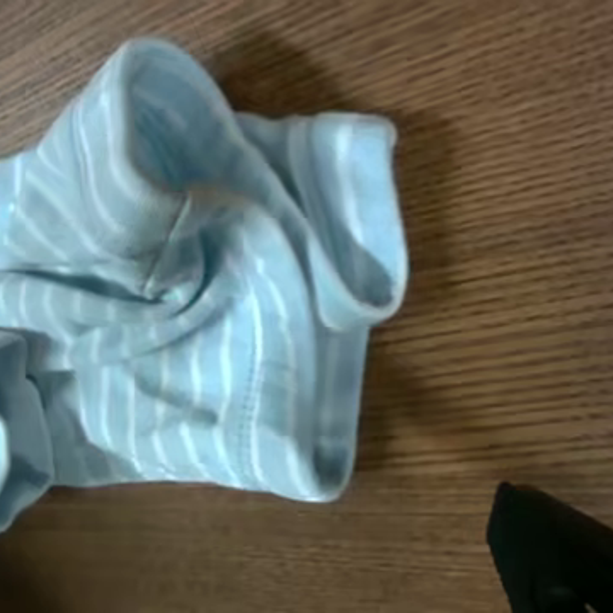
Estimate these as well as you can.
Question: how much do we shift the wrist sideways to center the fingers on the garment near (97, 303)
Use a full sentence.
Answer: The left/right displacement of the garment relative to the tool tip is 3.7 centimeters left.

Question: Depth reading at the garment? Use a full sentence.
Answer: Judging by eye, the garment is 14.4 centimeters from the camera.

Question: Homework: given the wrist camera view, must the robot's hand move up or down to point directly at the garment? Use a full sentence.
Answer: Going by the hand-eye camera, the hand must shift toward the garment up.

